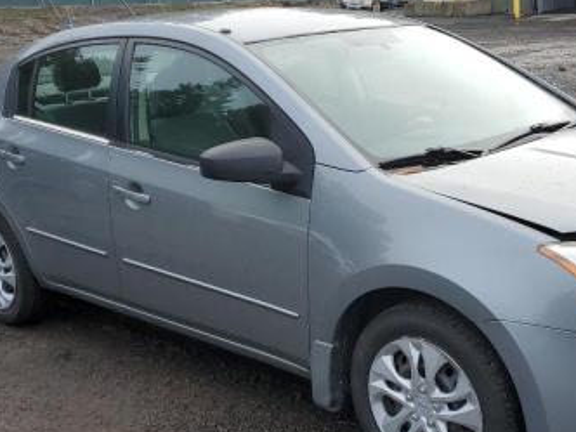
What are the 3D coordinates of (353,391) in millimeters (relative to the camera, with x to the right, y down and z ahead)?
(244, 658, 3374)

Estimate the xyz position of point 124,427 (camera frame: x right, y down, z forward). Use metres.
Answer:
(-0.70, 0.91, 3.93)

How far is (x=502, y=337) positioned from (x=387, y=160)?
885mm

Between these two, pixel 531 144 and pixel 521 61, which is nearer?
pixel 531 144

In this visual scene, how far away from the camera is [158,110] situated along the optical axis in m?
4.13

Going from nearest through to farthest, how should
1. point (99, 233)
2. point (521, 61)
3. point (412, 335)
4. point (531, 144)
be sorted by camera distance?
point (412, 335), point (531, 144), point (99, 233), point (521, 61)

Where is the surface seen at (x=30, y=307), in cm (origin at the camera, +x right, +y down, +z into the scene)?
(-139, 50, 506)

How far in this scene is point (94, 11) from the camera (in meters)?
44.7

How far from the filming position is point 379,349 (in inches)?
126

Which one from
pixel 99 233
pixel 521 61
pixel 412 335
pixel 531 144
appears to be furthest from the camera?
pixel 521 61

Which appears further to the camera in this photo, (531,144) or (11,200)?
(11,200)

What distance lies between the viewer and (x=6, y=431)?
3986 mm

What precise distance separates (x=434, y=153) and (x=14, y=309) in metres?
2.73

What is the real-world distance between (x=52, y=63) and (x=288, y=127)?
1.85 meters

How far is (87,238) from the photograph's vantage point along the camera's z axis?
14.6 feet

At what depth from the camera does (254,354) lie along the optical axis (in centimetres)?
376

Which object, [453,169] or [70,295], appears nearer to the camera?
[453,169]

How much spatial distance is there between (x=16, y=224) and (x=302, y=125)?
2.06 metres

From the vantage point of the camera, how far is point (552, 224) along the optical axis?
2.83 metres

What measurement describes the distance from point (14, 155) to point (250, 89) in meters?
1.67

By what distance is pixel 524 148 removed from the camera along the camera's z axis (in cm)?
357

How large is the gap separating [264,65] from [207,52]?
33 centimetres

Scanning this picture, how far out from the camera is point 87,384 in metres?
4.39
